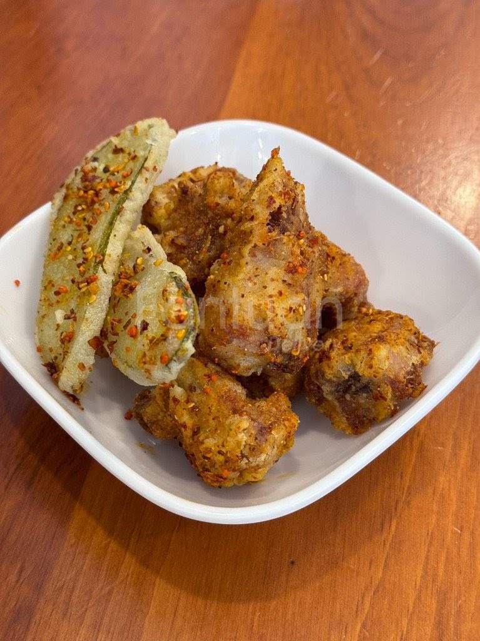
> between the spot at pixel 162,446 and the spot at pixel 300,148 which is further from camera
spot at pixel 300,148
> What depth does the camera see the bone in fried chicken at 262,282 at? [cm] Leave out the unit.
28.7
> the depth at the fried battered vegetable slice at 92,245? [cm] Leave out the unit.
29.5
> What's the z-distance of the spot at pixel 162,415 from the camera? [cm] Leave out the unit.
29.4
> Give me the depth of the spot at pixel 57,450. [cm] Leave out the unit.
31.6
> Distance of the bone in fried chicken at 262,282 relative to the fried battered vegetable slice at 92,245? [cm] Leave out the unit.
6.0
